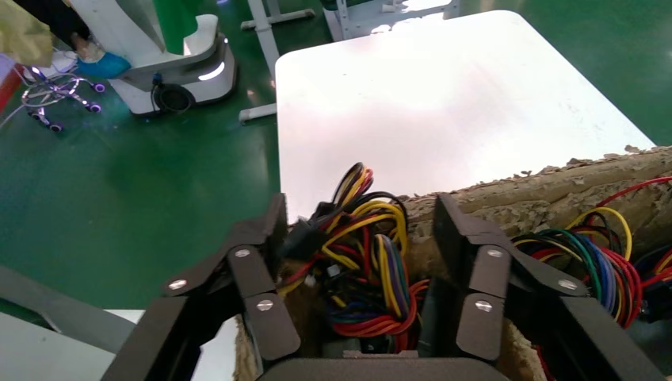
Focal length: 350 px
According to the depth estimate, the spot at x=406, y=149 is 0.6 m from the camera.
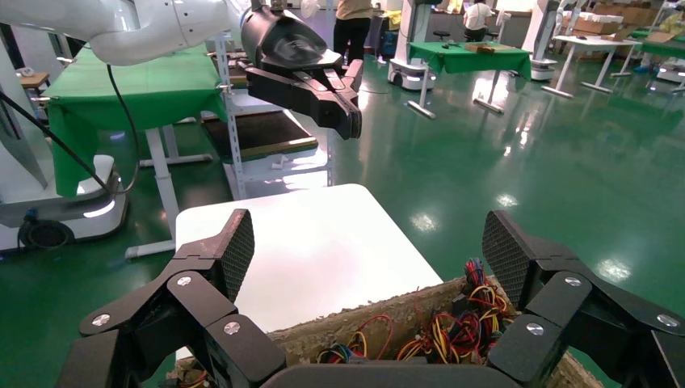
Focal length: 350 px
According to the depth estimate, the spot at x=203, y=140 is 3.1 m from the camera.
